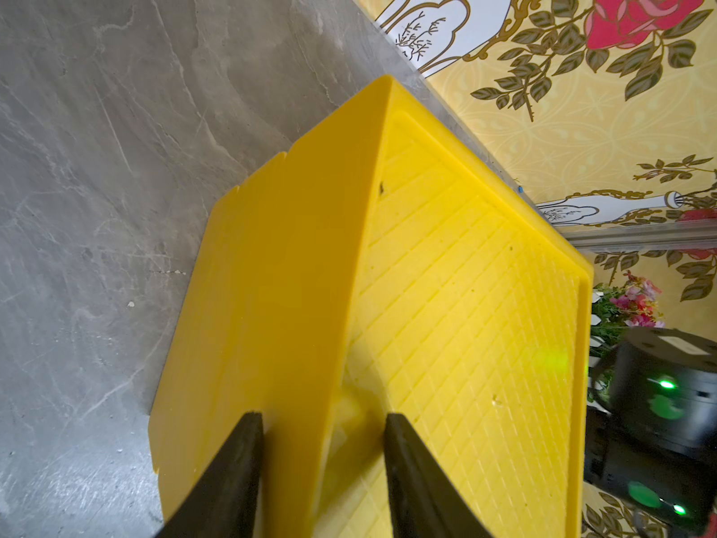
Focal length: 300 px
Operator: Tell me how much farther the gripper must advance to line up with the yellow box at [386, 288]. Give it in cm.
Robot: 2.3 centimetres forward.
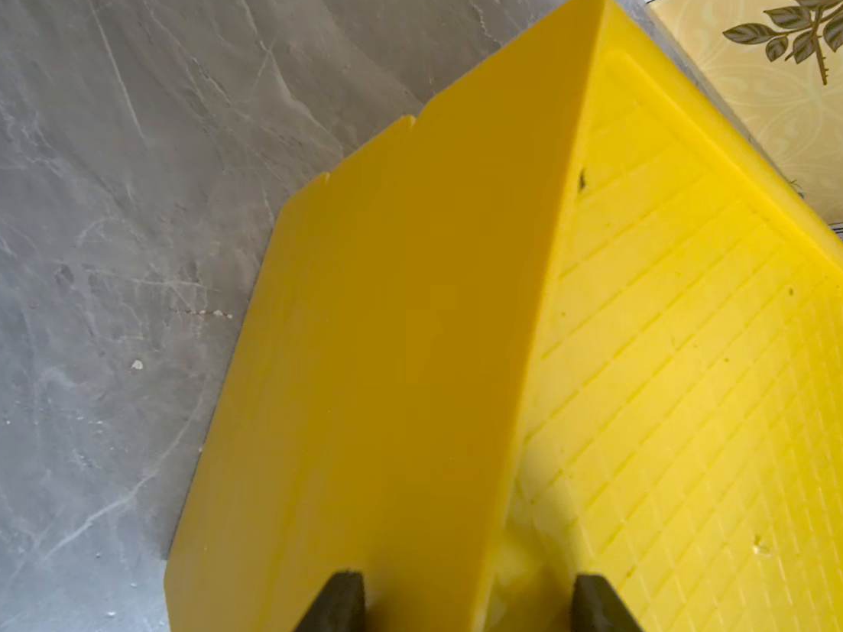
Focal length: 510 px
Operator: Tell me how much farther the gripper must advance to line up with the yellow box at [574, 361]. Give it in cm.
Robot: 2.3 centimetres forward.
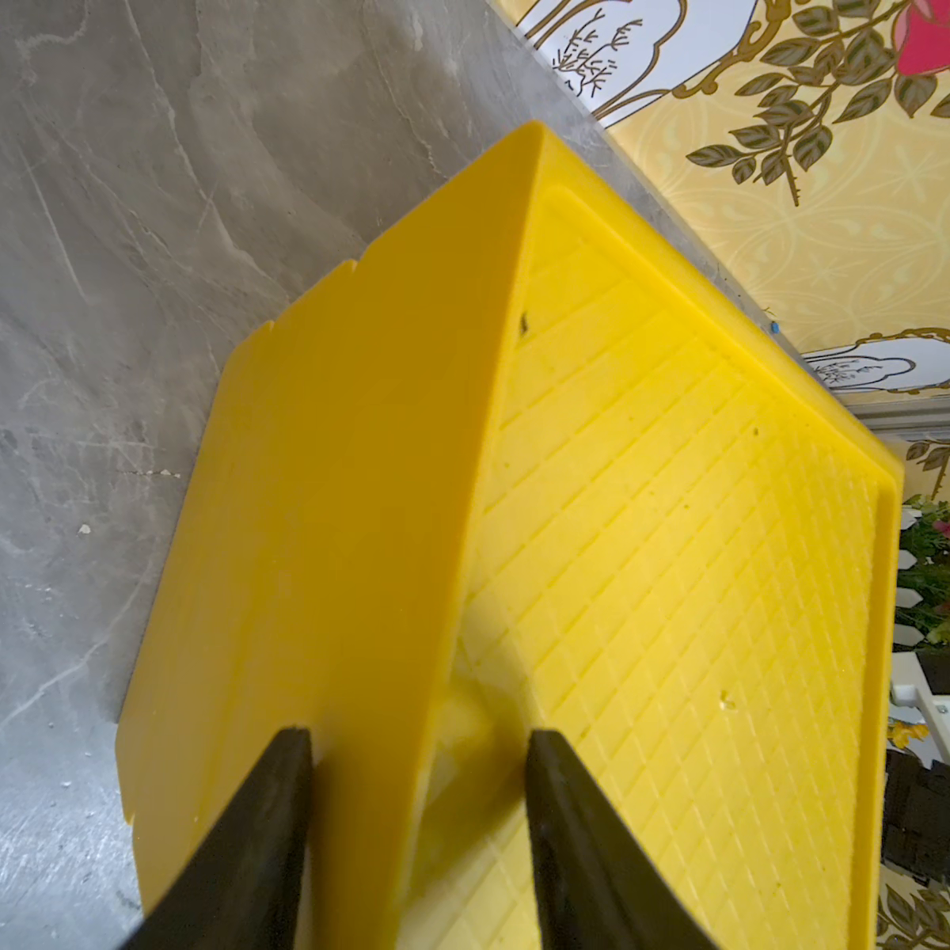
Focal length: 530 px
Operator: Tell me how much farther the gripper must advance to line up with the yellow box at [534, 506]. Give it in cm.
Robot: 2.2 centimetres forward.
